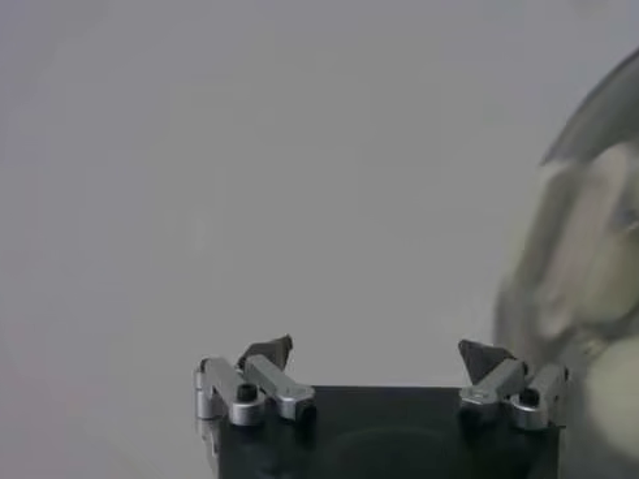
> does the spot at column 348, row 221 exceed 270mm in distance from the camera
yes
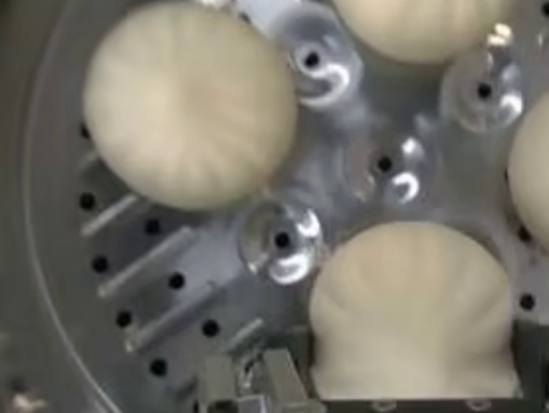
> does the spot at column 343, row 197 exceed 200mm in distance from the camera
yes
